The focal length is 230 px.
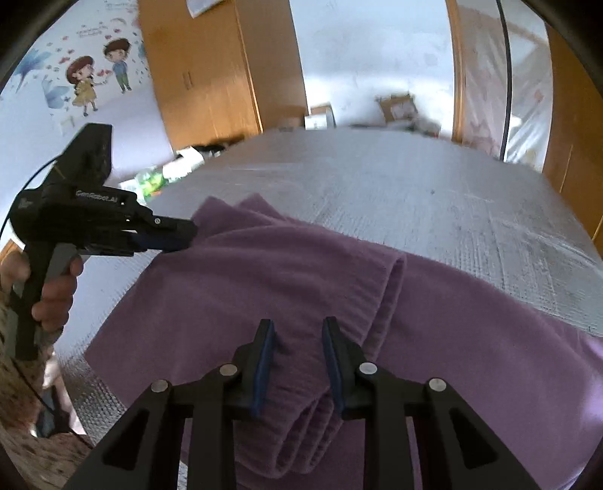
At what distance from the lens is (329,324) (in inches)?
4.20

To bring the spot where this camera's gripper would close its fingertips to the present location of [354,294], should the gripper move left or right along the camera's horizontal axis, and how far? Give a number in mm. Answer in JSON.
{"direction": "right", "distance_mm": 31}

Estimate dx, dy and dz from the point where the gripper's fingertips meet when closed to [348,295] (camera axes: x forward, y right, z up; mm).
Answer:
(2, 27, 18)

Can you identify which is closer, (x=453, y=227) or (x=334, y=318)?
(x=334, y=318)

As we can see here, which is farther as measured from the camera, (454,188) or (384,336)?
(454,188)

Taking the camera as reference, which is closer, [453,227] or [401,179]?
[453,227]

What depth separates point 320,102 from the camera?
1244 millimetres

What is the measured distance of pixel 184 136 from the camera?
1.194m

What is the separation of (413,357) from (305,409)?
0.219 feet

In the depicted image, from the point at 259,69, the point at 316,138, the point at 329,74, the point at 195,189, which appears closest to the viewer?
the point at 195,189

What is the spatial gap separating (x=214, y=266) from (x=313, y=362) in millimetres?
105

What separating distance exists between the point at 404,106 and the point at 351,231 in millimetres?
1182

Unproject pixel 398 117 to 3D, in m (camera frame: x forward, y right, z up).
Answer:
(0.965, 0.527, 0.778)

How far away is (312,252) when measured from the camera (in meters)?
0.158

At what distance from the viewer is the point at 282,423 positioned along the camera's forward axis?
0.287 ft

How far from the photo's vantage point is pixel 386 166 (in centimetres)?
32.2

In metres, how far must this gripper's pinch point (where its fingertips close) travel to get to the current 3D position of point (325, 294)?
0.024

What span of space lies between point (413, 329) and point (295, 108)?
1.451m

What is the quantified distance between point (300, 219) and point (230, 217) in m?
0.075

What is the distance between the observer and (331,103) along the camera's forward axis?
1218 millimetres

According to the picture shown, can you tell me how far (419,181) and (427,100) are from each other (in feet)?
3.872

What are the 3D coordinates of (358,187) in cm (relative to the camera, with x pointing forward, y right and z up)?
(27.9, 7.6, 9.8)

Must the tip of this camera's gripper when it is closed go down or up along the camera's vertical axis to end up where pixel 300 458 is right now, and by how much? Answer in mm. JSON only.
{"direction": "down", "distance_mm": 56}

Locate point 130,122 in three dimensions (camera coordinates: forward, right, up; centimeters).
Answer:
(96.7, -108.1, 90.6)

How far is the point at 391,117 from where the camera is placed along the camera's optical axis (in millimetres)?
992

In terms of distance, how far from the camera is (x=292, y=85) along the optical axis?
1.079 metres

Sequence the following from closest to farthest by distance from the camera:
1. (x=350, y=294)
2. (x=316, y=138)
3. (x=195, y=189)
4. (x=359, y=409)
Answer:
(x=359, y=409)
(x=350, y=294)
(x=195, y=189)
(x=316, y=138)
